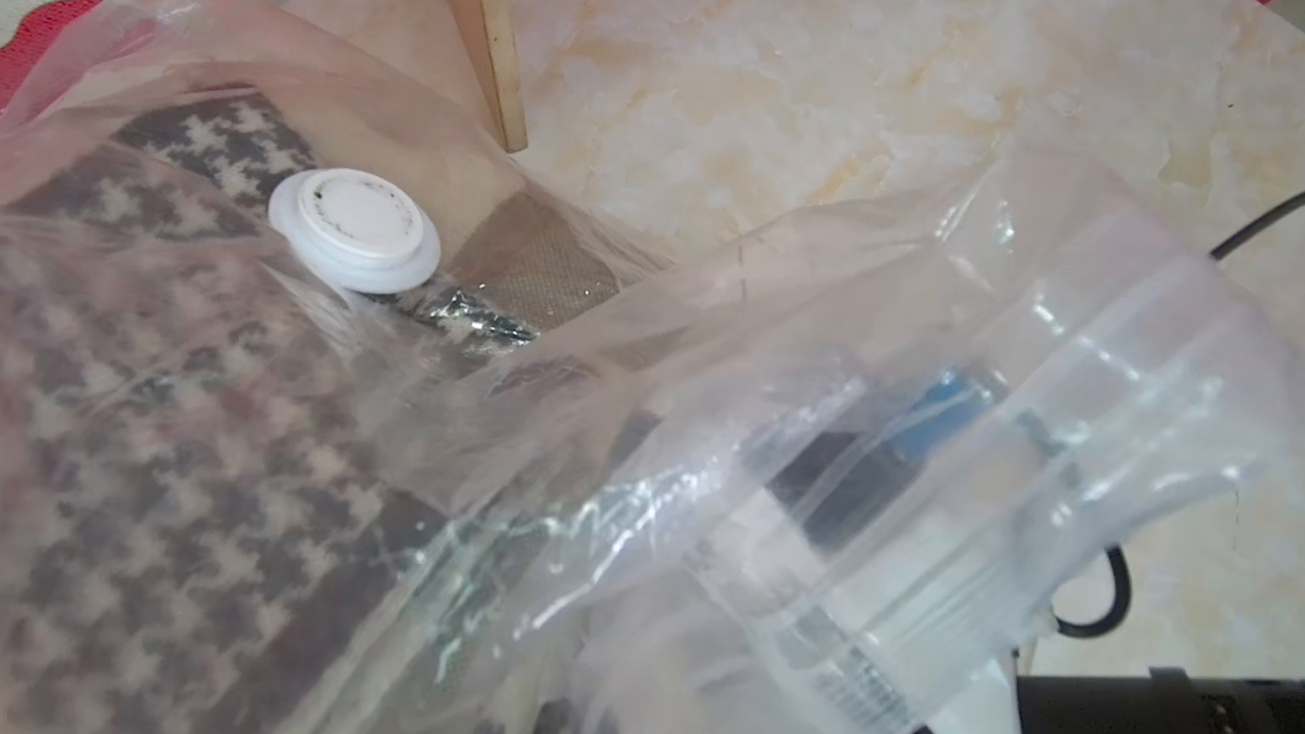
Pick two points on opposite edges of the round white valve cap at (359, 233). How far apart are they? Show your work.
Real span ≈ 7.0 cm
Edges: (298, 172), (415, 289)
Span in the image = sqrt((415 - 298)^2 + (289 - 172)^2) = 165 px
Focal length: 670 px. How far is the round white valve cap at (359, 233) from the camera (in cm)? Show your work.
Depth = focal length * real span / span in the image = 670 * 7.0 / 165 = 28.4 cm
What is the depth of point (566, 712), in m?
0.09
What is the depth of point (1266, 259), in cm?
38.5
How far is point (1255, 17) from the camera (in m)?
0.43
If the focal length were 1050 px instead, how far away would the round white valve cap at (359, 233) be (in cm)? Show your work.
Depth = focal length * real span / span in the image = 1050 * 7.0 / 165 = 44.5 cm
